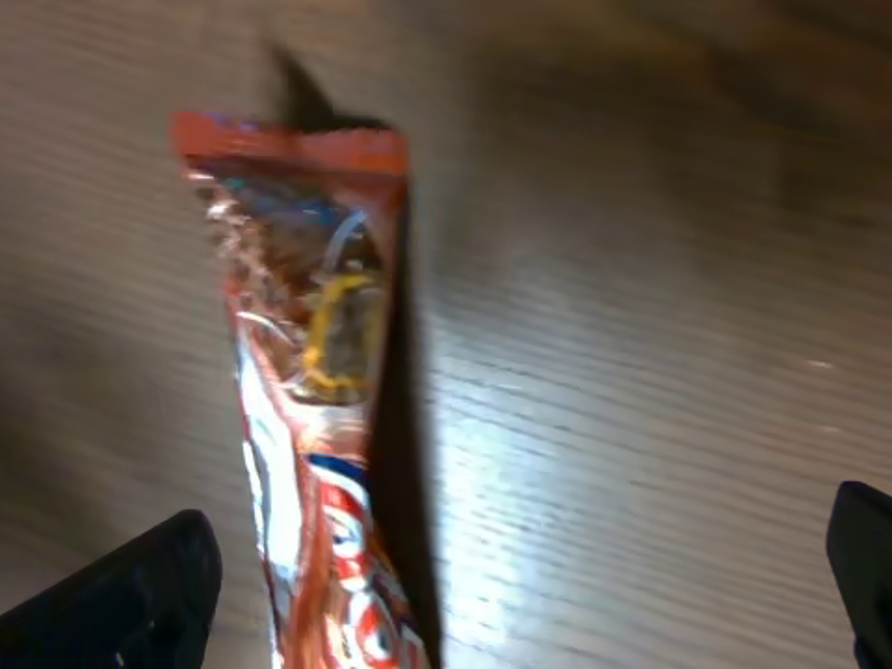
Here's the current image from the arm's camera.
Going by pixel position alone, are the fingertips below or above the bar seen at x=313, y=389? The fingertips appear below the bar seen at x=313, y=389 in the image.
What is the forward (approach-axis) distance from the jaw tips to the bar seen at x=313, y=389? Still 42mm.
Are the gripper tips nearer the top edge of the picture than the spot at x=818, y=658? Yes.
